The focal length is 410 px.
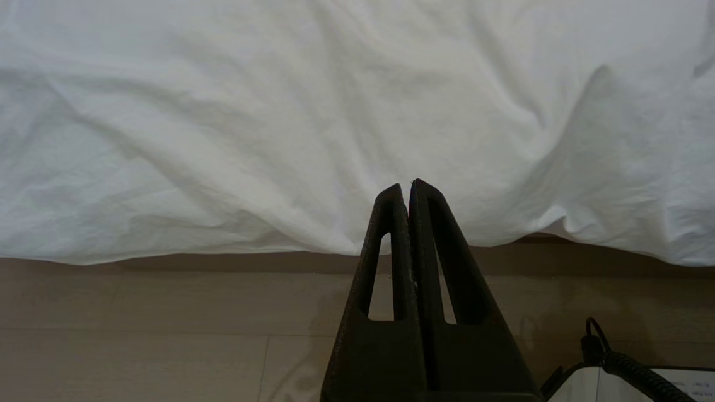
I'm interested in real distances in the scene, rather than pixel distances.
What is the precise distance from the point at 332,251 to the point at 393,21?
0.209m

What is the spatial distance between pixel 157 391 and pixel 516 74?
77.4cm

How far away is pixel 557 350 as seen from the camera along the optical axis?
729 millimetres

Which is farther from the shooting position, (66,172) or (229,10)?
(66,172)

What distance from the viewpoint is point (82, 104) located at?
0.358 m

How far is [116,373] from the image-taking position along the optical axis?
759 millimetres

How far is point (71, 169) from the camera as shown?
1.254 ft

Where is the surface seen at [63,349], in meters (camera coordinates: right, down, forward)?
(-0.560, 0.284, 0.791)

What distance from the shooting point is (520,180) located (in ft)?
1.120

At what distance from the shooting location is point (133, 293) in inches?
33.37

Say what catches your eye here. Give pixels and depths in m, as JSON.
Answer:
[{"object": "wooden floor", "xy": [156, 336], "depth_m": 0.794}]

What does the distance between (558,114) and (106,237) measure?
0.424 m

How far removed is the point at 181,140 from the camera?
358mm

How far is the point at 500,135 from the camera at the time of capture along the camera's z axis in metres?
0.329

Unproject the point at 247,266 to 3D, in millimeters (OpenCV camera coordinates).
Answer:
(-227, 137, 860)

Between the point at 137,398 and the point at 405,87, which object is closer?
the point at 405,87

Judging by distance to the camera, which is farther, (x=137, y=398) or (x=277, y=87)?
(x=137, y=398)

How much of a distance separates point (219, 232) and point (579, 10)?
0.366 meters
